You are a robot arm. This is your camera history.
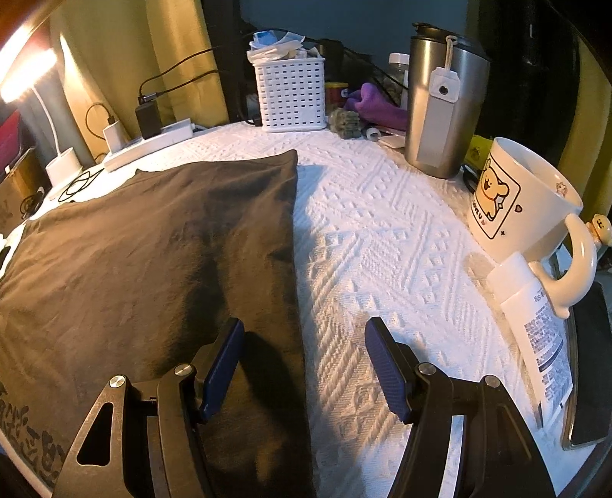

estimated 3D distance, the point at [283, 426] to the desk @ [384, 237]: 14.0 centimeters
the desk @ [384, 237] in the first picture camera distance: 16.9 centimeters
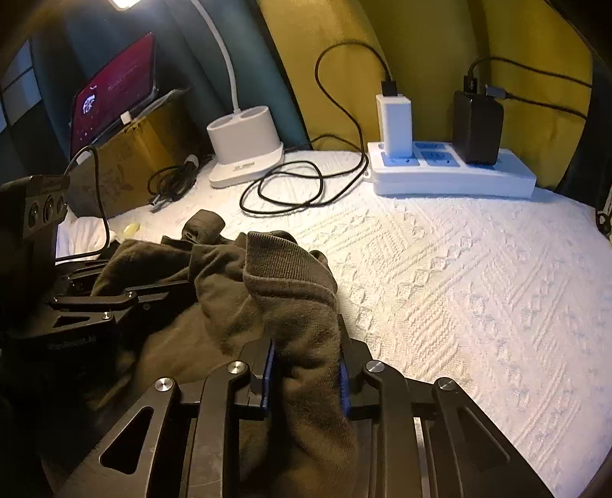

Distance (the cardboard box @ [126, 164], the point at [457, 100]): 42.1 centimeters
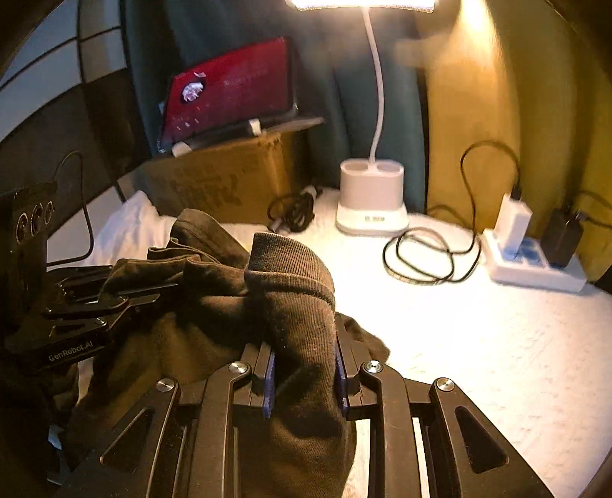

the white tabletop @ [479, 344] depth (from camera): 16.5 centimeters
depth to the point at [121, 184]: 37.1 centimeters
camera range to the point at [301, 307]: 9.0 centimeters
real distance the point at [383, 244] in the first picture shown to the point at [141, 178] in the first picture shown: 27.3 centimeters
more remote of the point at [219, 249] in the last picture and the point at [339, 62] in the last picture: the point at [339, 62] in the last picture
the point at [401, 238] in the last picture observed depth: 29.1 centimeters
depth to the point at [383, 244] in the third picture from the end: 16.5 centimeters
